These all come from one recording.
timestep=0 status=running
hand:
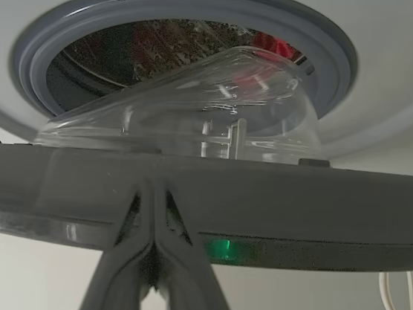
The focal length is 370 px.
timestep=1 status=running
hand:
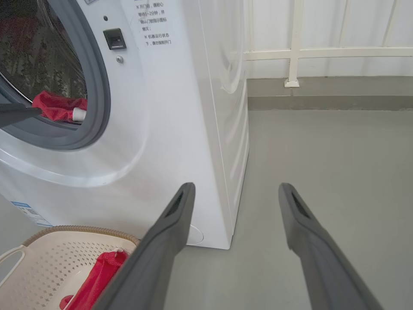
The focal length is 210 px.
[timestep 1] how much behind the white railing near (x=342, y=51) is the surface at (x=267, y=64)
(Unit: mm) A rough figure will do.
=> ~160 mm
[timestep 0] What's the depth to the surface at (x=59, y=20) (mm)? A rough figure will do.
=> ~220 mm
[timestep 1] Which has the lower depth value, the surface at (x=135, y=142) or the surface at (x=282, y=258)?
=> the surface at (x=135, y=142)
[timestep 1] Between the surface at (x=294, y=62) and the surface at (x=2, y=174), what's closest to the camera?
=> the surface at (x=2, y=174)
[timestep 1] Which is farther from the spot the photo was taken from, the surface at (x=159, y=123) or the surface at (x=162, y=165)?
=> the surface at (x=162, y=165)
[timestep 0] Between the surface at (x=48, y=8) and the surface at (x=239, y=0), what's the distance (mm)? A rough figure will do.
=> ~116 mm
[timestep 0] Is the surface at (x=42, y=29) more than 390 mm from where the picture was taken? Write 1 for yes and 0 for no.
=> 0
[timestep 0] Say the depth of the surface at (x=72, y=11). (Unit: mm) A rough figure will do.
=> ~213 mm
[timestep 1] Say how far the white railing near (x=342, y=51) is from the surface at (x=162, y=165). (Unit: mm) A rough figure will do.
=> ~903 mm
